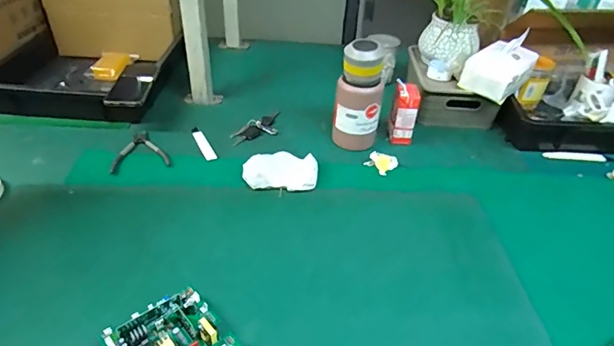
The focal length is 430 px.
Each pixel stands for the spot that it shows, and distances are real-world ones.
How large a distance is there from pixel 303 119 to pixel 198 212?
37.8 centimetres

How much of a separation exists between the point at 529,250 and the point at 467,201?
0.127 meters

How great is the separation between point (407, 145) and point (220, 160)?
1.254 ft

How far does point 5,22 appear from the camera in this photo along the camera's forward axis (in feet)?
3.099

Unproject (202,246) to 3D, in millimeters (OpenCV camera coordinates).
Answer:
(-157, 109, 633)

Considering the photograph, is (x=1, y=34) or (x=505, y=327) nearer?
(x=505, y=327)

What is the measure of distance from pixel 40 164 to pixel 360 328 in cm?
64.2

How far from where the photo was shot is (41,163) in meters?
0.774

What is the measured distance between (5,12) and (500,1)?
109.5 centimetres

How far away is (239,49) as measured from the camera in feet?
4.158

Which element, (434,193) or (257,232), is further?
(434,193)

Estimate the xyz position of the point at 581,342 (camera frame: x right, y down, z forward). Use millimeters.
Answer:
(355, 220, 567)

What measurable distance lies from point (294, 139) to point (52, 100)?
498 mm

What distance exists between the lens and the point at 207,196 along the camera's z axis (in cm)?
73.4

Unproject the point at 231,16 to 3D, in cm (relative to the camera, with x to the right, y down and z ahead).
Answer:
(-21.8, -44.6, 124.8)

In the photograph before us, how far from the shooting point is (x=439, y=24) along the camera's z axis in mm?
980

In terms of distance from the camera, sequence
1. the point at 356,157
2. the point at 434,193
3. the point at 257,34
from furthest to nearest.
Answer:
the point at 257,34 → the point at 356,157 → the point at 434,193

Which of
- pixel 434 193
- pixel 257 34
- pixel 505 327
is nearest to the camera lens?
pixel 505 327

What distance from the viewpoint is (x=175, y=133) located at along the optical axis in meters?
0.898

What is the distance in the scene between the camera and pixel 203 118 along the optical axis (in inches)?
37.54

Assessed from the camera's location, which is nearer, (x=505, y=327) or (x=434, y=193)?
(x=505, y=327)

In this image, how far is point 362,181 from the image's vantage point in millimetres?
795

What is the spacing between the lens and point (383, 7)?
8.065 ft
